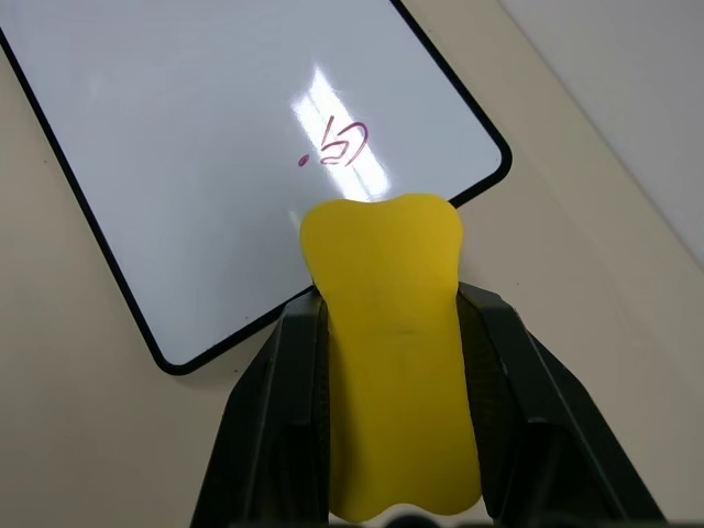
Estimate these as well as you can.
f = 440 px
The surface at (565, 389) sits 65 millimeters from the camera.
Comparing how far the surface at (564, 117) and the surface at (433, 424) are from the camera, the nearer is the surface at (433, 424).
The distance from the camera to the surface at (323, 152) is 216 millimeters.
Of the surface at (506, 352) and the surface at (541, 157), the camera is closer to the surface at (506, 352).
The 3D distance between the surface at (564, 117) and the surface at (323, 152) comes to 133 millimeters.
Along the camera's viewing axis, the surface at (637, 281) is 222 millimeters out.
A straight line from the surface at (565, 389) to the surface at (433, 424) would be 29 millimeters long.
